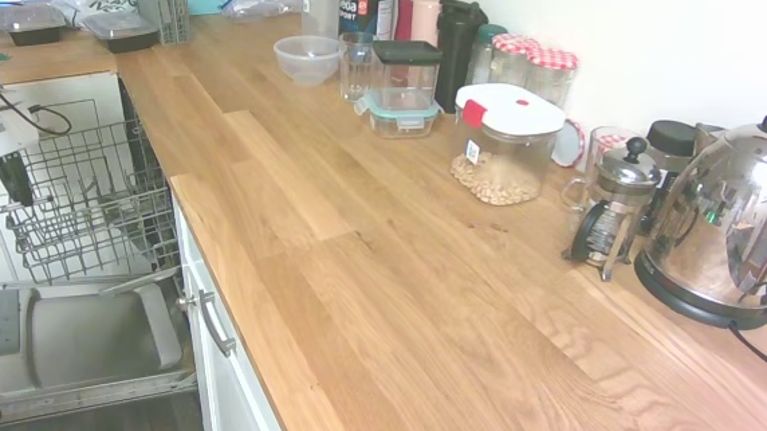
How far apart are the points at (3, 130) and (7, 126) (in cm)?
2.6
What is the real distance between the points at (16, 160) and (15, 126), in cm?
9.4
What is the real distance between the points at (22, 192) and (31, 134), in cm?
12.7
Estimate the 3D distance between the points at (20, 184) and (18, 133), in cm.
12.0
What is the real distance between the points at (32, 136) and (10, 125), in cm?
3.9
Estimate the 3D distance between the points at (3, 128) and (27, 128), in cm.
4.0
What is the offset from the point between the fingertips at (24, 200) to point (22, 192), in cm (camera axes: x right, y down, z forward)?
0.3, -1.6, -1.3
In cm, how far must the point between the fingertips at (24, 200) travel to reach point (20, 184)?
3.4
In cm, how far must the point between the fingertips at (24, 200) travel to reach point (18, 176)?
5.0
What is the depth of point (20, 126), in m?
0.91
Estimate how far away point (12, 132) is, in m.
0.90
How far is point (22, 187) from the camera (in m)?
0.98
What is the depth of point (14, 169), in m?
0.96
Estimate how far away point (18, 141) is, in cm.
90.8
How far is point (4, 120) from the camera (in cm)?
89.9
